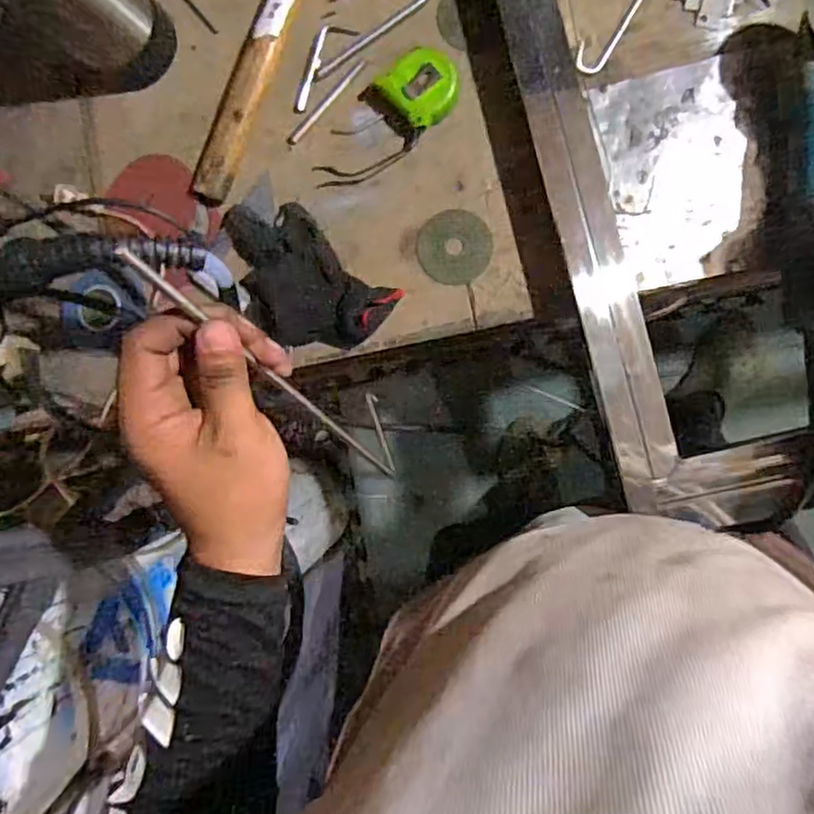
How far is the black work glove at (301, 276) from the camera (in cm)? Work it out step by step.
Opposite edges: (224, 215), (369, 338)
Actual size ~ 18.0 cm
Size in pixels = sqrt((369 - 224)**2 + (338 - 215)**2) = 190 px
Focal length ~ 670 px
Depth = focal length * actual size / size in pixels = 670 * 18.0 / 190 = 63.5 cm
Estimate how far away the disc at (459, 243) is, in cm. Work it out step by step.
Opposite edges: (414, 247), (494, 247)
Actual size ~ 7.4 cm
Size in pixels = 494 - 414 = 80 px
Depth = focal length * actual size / size in pixels = 670 * 7.4 / 80 = 62.0 cm
